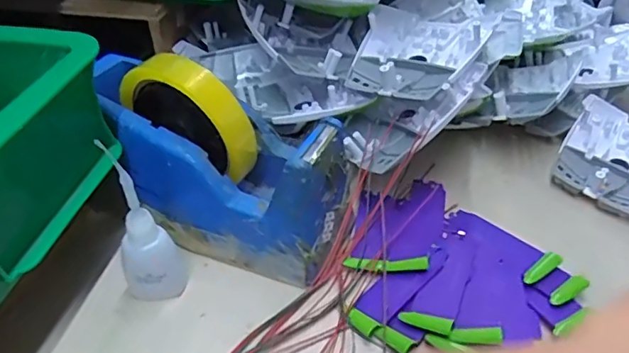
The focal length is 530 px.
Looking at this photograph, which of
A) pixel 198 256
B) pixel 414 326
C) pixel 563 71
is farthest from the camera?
pixel 563 71

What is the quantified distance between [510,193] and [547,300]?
109 mm

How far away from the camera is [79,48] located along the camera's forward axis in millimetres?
291

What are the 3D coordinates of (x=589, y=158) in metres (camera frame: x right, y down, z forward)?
(0.223, -0.015, 0.433)

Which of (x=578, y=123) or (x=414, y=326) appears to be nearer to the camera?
(x=414, y=326)

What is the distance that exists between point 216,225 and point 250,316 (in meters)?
0.06

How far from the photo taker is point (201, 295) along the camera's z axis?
1.126 ft

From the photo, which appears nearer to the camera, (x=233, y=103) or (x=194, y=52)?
(x=233, y=103)

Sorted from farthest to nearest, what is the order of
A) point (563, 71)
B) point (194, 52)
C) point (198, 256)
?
1. point (194, 52)
2. point (563, 71)
3. point (198, 256)

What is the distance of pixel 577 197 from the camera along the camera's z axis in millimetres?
404

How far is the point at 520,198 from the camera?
41.2 cm

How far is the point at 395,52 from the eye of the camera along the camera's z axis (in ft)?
1.34

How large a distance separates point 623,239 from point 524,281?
0.09 metres

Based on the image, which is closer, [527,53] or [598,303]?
[598,303]

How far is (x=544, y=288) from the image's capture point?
0.33 meters

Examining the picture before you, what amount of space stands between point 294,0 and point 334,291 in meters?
0.22

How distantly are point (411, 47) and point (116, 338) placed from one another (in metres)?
0.29

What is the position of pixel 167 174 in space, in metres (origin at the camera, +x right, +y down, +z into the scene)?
(-0.093, -0.001, 0.341)

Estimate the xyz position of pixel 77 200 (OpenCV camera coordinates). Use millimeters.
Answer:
(-132, 14, 297)

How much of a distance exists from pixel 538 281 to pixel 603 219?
9.5 centimetres

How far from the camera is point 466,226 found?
14.82 inches

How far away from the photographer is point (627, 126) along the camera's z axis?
447mm

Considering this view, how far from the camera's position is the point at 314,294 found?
34.0 centimetres
